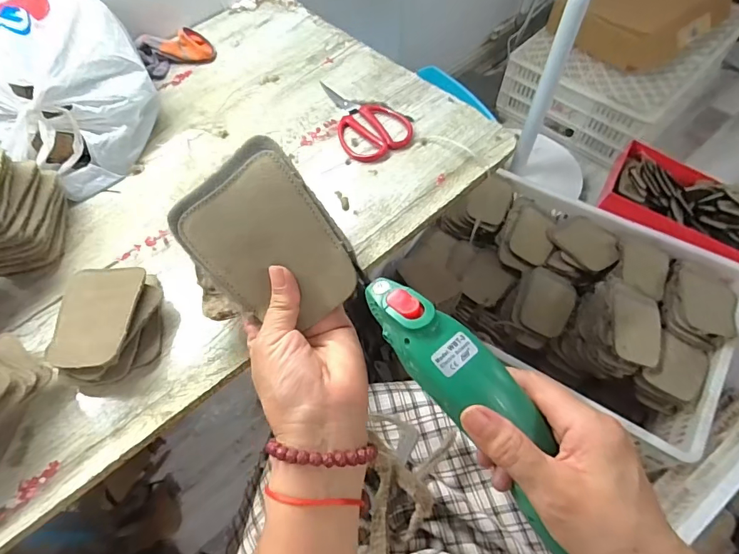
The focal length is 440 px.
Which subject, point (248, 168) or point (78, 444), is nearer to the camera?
point (248, 168)

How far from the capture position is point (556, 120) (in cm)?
138.9

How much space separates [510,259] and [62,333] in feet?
2.69

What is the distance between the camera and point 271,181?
0.954ft

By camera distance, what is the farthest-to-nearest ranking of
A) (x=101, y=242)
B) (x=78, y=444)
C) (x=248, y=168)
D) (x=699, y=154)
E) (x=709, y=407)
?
1. (x=699, y=154)
2. (x=709, y=407)
3. (x=101, y=242)
4. (x=78, y=444)
5. (x=248, y=168)

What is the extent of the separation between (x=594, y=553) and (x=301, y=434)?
15.4 centimetres

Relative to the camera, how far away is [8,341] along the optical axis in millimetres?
441

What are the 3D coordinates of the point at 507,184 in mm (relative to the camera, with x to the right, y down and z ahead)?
(311, -213, 1042)

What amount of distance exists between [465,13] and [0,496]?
1.72 metres

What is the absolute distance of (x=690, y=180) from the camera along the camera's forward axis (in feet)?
3.71

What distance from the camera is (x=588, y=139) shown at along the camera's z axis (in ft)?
4.40

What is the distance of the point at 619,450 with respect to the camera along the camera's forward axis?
0.23 metres

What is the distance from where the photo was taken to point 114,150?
23.02 inches

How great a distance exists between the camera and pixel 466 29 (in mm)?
1567

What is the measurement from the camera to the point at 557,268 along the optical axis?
96.9cm

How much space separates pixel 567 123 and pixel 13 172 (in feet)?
4.50

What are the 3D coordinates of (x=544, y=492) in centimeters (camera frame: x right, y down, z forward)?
(8.5, 10.6, 22.6)

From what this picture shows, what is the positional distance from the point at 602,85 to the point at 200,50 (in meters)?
1.07

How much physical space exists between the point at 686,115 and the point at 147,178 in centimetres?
161.4

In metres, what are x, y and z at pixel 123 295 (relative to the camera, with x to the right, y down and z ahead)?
(-0.257, 0.019, 0.443)

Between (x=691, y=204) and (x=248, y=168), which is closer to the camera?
(x=248, y=168)

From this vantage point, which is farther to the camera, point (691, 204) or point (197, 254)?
point (691, 204)

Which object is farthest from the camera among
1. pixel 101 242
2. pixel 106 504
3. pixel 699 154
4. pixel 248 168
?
pixel 699 154
